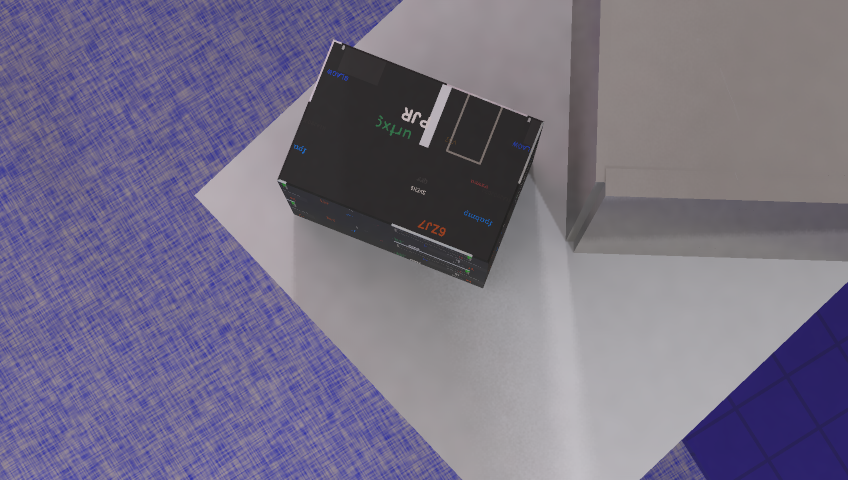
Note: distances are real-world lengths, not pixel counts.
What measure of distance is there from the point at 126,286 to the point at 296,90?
0.173 metres

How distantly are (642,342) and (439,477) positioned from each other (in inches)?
29.57

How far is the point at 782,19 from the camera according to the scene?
1143mm

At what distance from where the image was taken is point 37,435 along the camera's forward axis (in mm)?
2141

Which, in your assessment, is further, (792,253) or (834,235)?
(792,253)

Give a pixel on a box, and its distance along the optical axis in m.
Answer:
[408,163], 1.254 m

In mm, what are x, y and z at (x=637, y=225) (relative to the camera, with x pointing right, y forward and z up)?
(83, 1255, 6)

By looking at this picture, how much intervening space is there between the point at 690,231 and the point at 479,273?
0.096 metres

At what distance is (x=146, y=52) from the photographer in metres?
2.161

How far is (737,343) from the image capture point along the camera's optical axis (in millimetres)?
1400

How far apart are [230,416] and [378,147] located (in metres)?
0.907

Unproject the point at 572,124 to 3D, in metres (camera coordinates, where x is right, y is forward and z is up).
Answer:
(0.063, 1.367, 0.049)

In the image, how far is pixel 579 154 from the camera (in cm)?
128.5

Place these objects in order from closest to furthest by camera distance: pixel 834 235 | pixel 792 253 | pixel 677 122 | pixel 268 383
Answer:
pixel 677 122, pixel 834 235, pixel 792 253, pixel 268 383

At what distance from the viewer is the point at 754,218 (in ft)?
3.964

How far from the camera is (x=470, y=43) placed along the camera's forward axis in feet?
4.628

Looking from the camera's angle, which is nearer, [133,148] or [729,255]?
[729,255]

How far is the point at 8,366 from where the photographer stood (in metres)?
2.144
